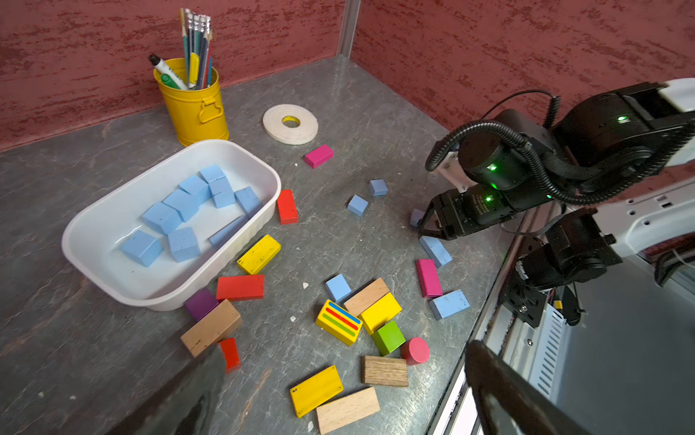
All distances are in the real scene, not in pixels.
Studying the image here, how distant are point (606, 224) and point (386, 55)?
0.69m

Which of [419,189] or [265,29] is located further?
[265,29]

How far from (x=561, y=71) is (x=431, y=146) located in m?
0.30

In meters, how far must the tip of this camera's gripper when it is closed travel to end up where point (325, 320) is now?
0.25

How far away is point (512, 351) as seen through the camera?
0.39 m

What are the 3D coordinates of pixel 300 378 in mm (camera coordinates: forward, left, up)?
(307, 56, -193)

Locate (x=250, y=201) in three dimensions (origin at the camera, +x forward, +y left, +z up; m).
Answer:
(0.411, 0.158, 0.022)

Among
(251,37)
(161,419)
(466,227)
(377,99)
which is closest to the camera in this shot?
(161,419)

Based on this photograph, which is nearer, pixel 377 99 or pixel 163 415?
pixel 163 415

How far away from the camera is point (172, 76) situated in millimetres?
399

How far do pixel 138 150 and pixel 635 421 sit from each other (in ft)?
2.98

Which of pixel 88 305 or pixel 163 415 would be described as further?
pixel 88 305

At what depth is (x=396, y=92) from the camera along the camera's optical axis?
0.81 m

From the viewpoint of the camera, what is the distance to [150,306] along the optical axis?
266 millimetres

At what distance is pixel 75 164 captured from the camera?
0.40 metres

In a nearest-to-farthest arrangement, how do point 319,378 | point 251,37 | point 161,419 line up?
1. point 161,419
2. point 319,378
3. point 251,37

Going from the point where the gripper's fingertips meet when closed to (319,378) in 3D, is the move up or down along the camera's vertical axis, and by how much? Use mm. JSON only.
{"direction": "down", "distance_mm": 138}

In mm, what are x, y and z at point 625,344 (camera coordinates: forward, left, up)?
(443, -510, -219)

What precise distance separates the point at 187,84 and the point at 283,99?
238mm

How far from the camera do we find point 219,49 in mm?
543

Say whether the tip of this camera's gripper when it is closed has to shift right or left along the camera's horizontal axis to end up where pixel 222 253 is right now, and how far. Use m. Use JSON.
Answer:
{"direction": "left", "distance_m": 0.154}

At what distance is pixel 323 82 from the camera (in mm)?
702

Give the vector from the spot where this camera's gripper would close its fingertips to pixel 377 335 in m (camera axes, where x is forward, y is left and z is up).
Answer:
(0.240, -0.045, -0.104)

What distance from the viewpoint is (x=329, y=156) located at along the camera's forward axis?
527 millimetres

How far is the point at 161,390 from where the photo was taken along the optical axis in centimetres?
7.1

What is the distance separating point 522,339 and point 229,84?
2.569 ft

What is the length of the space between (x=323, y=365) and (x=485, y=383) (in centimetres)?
28.3
